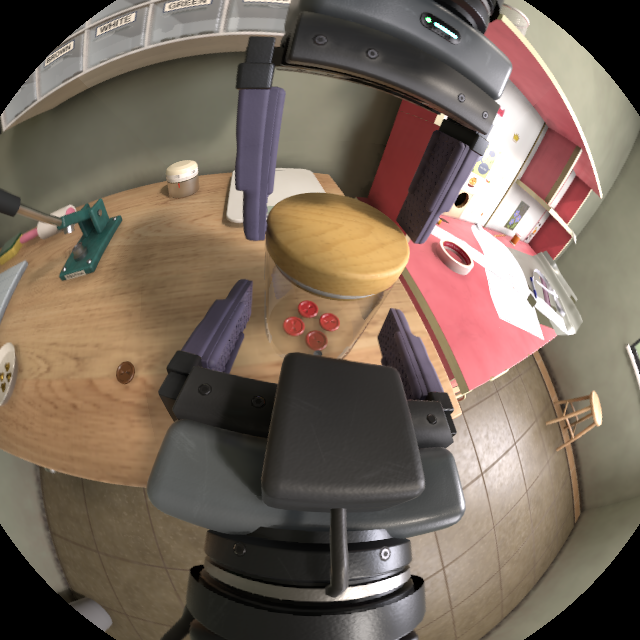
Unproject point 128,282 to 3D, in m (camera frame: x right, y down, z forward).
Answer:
(-0.236, -0.046, 0.210)

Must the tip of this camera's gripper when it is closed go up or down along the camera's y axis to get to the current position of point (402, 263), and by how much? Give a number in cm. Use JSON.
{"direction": "up", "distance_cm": 2.5}

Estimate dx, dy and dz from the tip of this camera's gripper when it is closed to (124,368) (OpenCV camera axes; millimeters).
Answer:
(-184, 52, -1)

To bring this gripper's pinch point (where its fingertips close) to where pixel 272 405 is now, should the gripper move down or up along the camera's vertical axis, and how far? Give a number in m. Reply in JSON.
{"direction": "down", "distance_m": 0.033}

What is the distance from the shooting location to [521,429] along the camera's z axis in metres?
1.004

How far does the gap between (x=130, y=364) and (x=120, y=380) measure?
0.019 m

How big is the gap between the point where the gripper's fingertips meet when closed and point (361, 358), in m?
0.084

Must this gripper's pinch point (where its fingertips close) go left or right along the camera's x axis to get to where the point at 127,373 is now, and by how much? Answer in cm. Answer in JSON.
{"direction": "left", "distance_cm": 17.9}

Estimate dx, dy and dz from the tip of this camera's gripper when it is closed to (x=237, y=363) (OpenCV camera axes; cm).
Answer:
(-7.3, 4.5, 3.3)

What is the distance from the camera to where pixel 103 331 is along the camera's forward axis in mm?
170

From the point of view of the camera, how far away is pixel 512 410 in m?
1.078

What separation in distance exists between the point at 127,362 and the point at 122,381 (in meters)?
0.019

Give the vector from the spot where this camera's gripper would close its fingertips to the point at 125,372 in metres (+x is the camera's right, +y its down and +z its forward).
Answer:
(-0.182, 0.056, -0.003)

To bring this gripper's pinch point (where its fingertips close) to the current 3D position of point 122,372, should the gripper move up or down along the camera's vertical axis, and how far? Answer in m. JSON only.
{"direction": "down", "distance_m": 0.056}

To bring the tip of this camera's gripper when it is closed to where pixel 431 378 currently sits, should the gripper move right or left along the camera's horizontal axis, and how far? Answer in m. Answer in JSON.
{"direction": "right", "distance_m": 0.056}

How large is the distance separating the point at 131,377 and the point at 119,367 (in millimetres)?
20

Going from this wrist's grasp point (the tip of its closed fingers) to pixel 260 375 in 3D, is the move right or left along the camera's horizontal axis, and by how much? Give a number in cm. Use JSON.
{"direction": "left", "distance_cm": 5.1}

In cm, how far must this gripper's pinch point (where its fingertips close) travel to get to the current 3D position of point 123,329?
20.9

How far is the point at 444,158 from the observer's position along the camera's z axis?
0.309ft

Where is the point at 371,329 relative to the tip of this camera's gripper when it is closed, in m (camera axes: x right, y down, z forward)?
(0.055, 0.017, 0.081)
